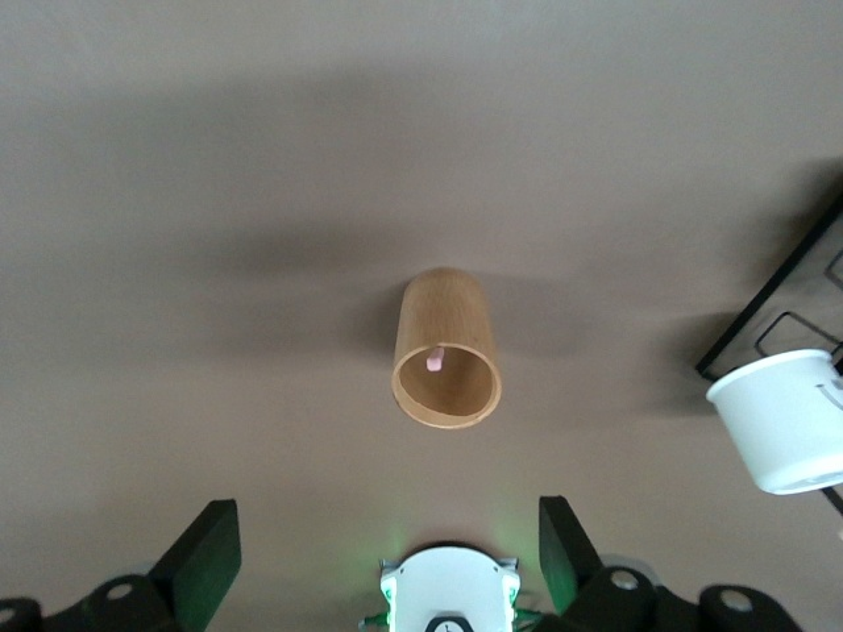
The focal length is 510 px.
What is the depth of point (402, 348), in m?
0.375
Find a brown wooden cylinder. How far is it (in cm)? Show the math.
Pixel: (443, 308)
Edge pixels: (395, 357), (492, 341)
Span in the image = √((492 − 395)² + (357 − 341)²) = 98 px
Actual span ≈ 7.7 cm
Distance from the camera = focal length × actual span ÷ span in the image = 510 × 7.7 ÷ 98 = 40.1 cm
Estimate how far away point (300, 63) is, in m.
0.382
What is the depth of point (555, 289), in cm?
47.4
